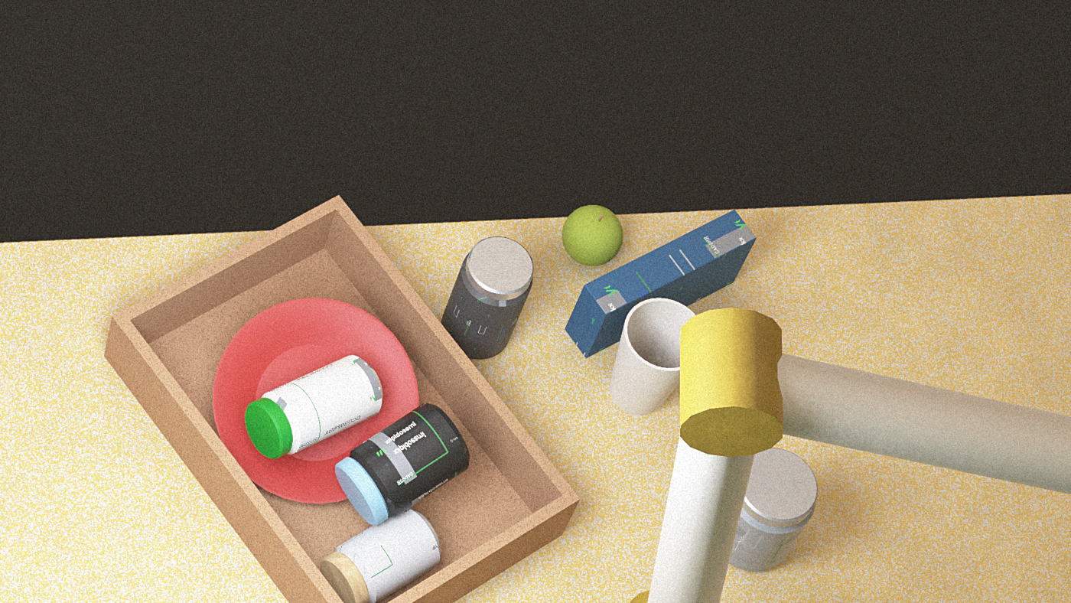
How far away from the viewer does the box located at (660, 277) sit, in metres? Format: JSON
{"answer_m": 3.04}
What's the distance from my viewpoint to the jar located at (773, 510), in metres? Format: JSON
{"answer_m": 2.92}
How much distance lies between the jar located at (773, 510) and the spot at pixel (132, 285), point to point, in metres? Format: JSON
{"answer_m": 0.64}
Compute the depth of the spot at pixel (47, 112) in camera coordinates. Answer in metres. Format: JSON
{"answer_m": 3.84}
